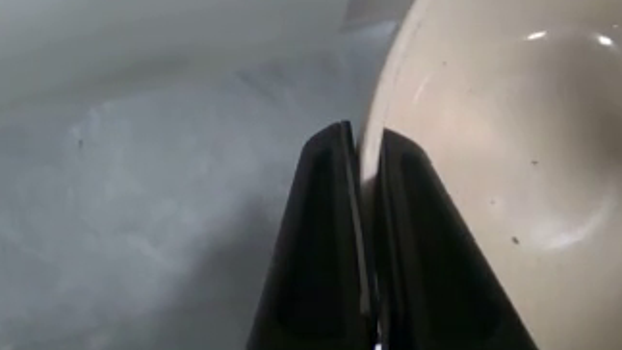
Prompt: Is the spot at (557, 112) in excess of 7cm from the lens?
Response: Yep.

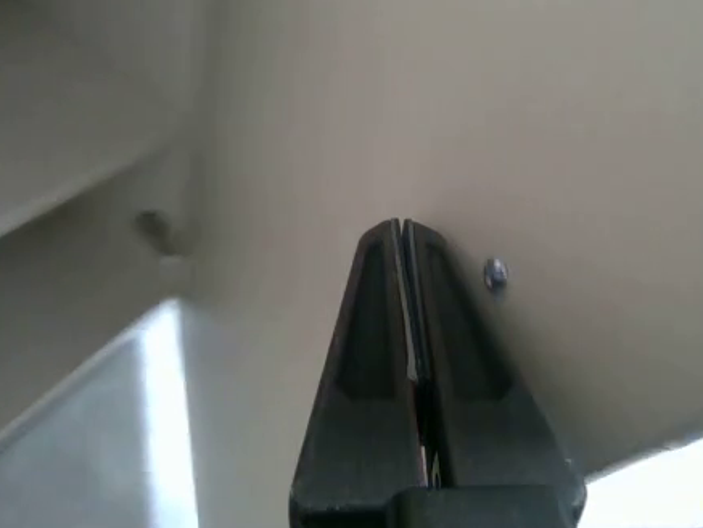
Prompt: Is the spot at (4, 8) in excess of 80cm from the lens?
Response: Nope.

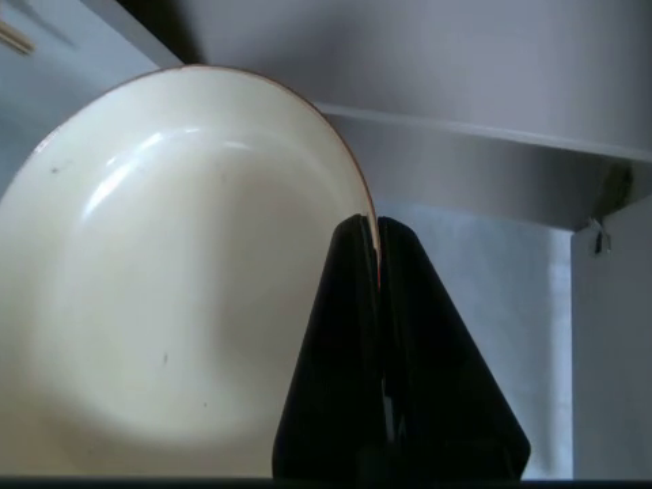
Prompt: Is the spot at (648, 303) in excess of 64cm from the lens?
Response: Nope.

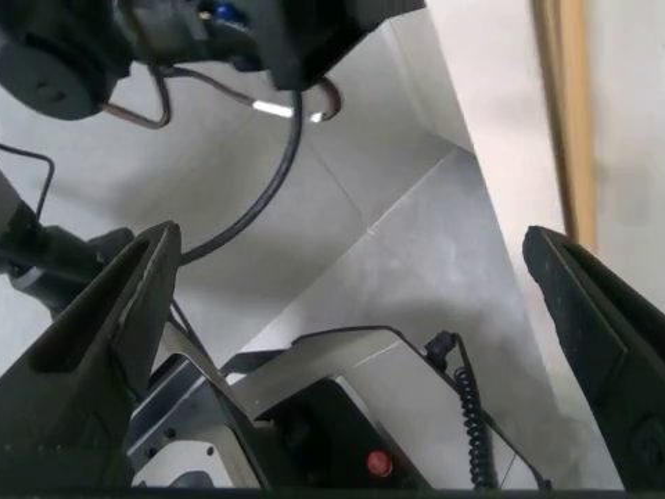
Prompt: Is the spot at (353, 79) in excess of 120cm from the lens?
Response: Nope.

